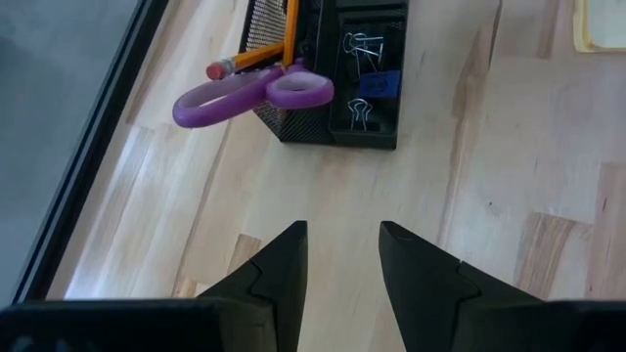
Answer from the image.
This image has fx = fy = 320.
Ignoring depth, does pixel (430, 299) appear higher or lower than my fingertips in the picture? Lower.
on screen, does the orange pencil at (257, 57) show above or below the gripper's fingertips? Above.
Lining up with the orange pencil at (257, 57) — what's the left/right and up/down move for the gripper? Left by 5 centimetres; up by 6 centimetres.
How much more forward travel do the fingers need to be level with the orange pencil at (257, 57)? 13 centimetres.
